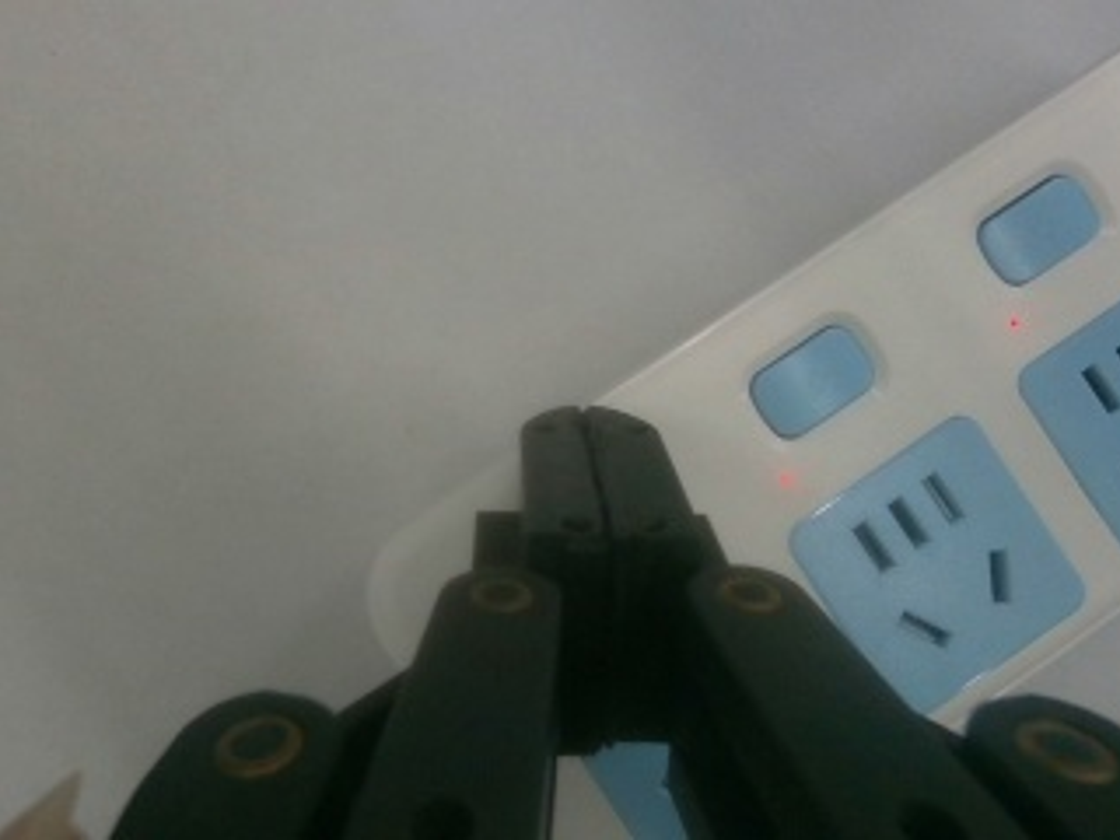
<question>Does the blue switch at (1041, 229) appear somewhere other than left of the photo's centre?</question>
<answer>Yes</answer>
<question>Which side of the image is free of the blue switch, left or right?</question>
<answer>Left</answer>
